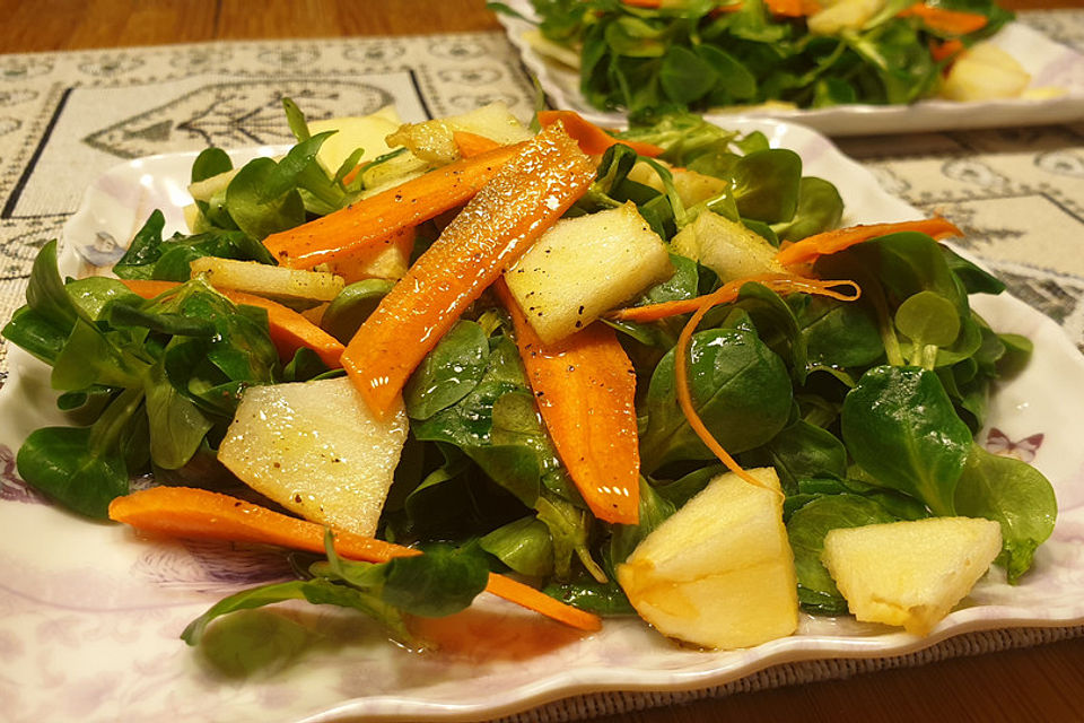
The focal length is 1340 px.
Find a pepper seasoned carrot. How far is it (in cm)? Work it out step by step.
Pixel: (296, 534)
Opposite edges: (113, 501), (597, 616)
Span in the image = √((597 − 113)² + (616 − 501)²) = 497 px
Real span ≈ 9.6 cm
Depth = focal length × real span / span in the image = 1340 × 9.6 / 497 = 25.9 cm
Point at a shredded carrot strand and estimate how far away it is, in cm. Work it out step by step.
Pixel: (731, 294)
Opposite edges: (609, 314), (853, 282)
Span in the image = √((853 − 609)² + (314 − 282)²) = 246 px
Real span ≈ 5.2 cm
Depth = focal length × real span / span in the image = 1340 × 5.2 / 246 = 28.3 cm
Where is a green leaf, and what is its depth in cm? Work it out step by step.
Pixel: (907, 434)
Opposite edges: (865, 373), (953, 512)
Span in the image = √((953 − 865)² + (512 − 373)²) = 165 px
Real span ≈ 3.4 cm
Depth = focal length × real span / span in the image = 1340 × 3.4 / 165 = 27.6 cm
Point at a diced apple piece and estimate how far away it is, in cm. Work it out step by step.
Pixel: (315, 450)
Opposite edges: (234, 420), (390, 479)
Span in the image = √((390 − 234)² + (479 − 420)²) = 167 px
Real span ≈ 3.3 cm
Depth = focal length × real span / span in the image = 1340 × 3.3 / 167 = 26.5 cm
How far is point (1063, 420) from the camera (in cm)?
30.6
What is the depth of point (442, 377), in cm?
27.5
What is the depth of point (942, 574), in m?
0.247
